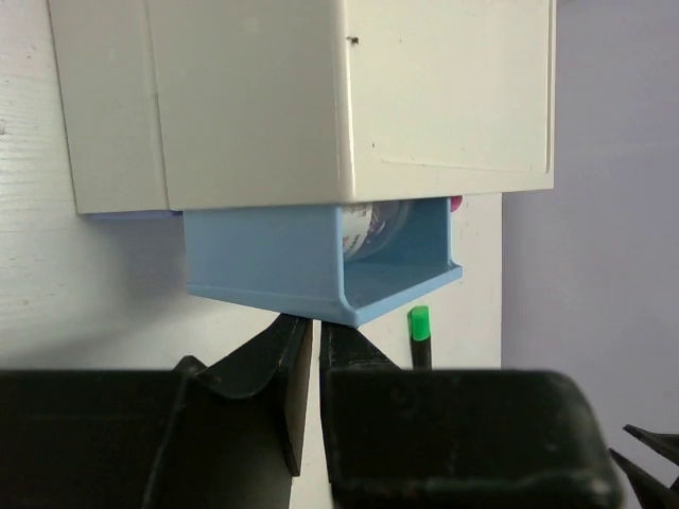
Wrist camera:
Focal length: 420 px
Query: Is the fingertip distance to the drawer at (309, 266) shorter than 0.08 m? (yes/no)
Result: Yes
